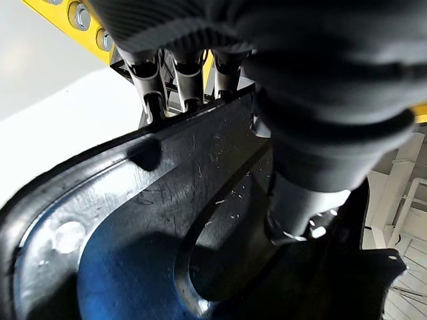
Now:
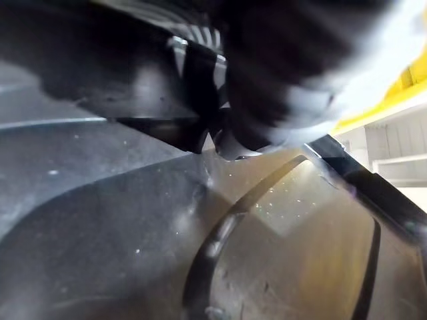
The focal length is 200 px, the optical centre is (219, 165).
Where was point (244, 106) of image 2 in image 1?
moved
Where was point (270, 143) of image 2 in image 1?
moved
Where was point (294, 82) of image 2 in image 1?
moved
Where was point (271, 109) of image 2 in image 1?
moved
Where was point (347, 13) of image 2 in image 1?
on the gripper
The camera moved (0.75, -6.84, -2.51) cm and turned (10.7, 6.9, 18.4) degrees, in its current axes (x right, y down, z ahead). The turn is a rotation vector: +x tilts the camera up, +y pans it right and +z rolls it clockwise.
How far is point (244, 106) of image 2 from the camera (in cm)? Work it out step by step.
Same point in image 1: it moved, so can't triangulate
Depth ~ 6.5 cm
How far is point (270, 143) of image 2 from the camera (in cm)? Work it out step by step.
Same point in image 1: it moved, so can't triangulate
Depth ~ 7.3 cm
